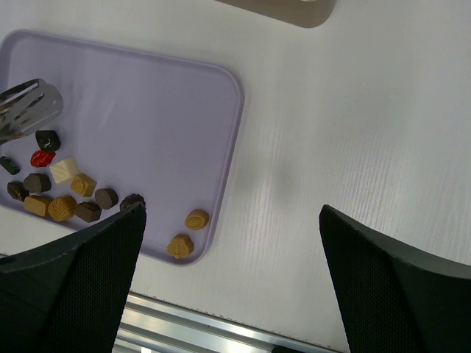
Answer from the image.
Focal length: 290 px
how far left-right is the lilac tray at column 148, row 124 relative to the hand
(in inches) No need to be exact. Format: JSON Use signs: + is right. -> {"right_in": -4}
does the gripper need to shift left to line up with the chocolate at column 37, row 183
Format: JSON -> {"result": true}
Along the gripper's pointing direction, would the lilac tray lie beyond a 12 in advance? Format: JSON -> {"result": false}
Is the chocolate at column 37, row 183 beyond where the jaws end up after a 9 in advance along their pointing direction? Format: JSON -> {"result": false}
